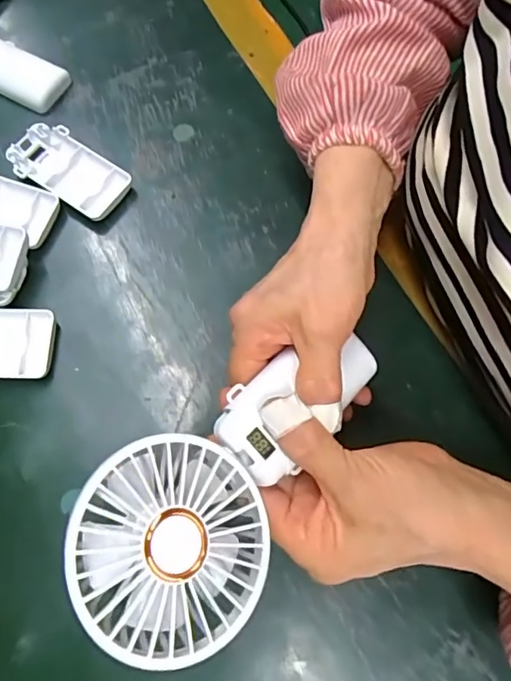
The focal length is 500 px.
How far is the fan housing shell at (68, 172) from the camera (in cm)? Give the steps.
Endpoints: (19, 138), (115, 209)
Real size ≈ 9.0 cm
Size in the image = sqrt((115 - 19)^2 + (209 - 138)^2) = 119 px
Depth = focal length * real size / size in the image = 500 * 9.0 / 119 = 37.8 cm
